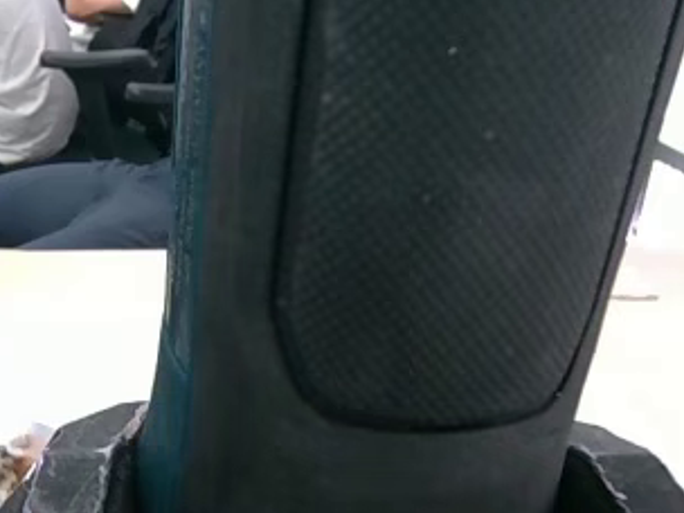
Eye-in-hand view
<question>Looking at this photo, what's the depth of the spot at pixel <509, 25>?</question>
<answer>Estimated at 56 mm.</answer>
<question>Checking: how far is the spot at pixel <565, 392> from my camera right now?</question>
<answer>68 mm.</answer>
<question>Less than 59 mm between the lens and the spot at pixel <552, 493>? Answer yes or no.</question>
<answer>no</answer>
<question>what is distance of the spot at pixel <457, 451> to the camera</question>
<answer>About 64 mm.</answer>
